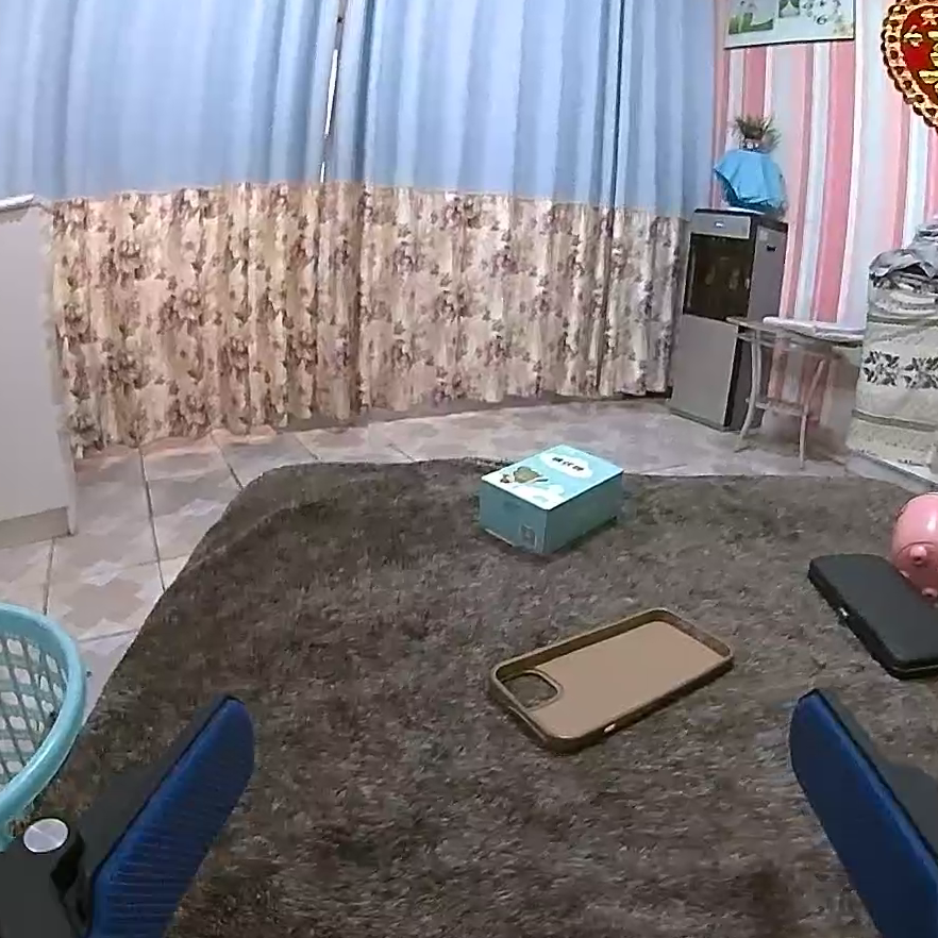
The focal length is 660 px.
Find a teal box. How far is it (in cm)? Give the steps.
Position in the image: (550, 498)
Edge pixels: (482, 529), (621, 470)
Apparent span = sqrt((621 - 482)^2 + (529 - 470)^2) = 151 px
Real span: about 12.7 cm
Depth = focal length * real span / apparent span = 660 * 12.7 / 151 = 55.5 cm
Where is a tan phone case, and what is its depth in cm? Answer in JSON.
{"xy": [608, 679], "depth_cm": 37.9}
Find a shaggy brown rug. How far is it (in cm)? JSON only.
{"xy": [475, 859], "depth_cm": 25.6}
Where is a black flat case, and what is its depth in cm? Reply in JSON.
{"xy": [890, 613], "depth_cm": 43.1}
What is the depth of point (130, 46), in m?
1.501
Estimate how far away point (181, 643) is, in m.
0.368
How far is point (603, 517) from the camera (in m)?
0.564
